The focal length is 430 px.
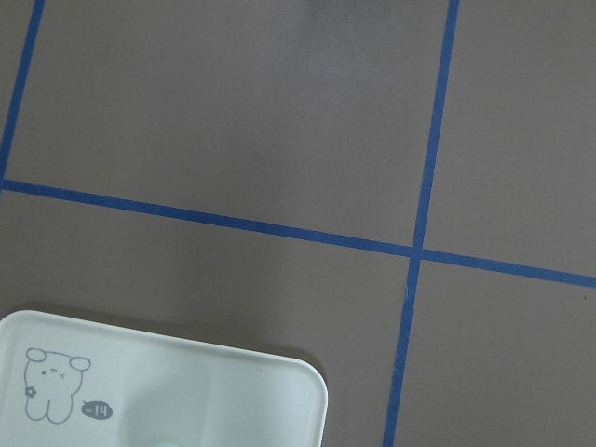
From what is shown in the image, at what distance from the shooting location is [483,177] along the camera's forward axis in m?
0.41

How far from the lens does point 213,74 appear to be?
0.42 meters

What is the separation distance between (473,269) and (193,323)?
268mm

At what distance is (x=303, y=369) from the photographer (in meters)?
0.39

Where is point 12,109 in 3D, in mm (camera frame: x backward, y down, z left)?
(-413, -109, 276)

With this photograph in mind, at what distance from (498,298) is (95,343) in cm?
37.8

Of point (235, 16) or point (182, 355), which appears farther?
point (235, 16)

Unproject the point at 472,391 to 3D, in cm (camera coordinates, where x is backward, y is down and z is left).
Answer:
(-39.9, 15.8, -16.2)

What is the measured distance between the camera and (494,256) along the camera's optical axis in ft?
1.34

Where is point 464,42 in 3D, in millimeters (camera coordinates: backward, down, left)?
(-422, -177, -163)

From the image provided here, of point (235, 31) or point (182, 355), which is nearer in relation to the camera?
point (182, 355)

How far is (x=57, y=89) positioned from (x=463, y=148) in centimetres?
39.7

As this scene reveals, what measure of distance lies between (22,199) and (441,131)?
1.333ft

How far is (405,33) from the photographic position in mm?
422

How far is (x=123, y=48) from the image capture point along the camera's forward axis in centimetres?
41.9

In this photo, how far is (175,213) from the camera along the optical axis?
0.41 metres

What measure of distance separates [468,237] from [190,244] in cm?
26.4

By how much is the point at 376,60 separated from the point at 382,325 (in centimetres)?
25.6

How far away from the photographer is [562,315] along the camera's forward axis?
1.326ft

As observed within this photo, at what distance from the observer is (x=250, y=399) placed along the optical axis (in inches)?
15.46
